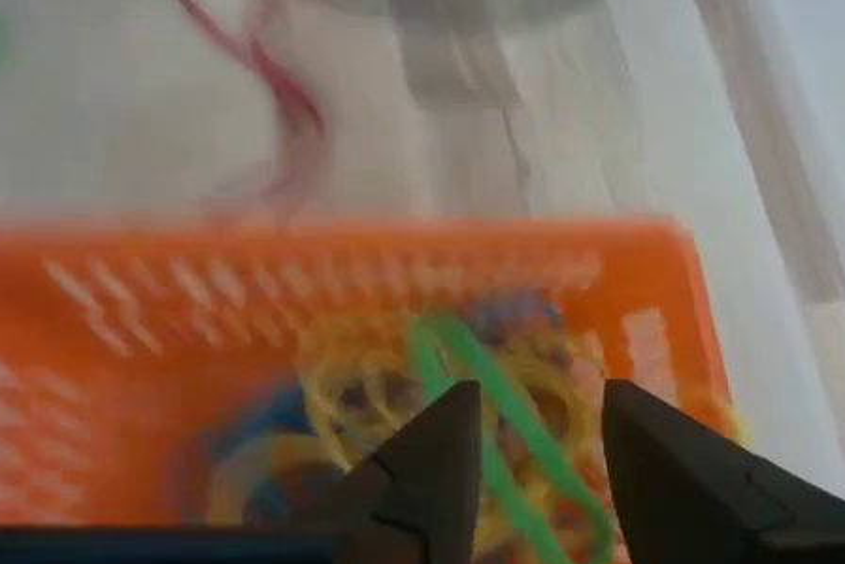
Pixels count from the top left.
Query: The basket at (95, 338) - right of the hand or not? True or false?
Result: false
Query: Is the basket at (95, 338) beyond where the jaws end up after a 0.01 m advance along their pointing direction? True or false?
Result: true
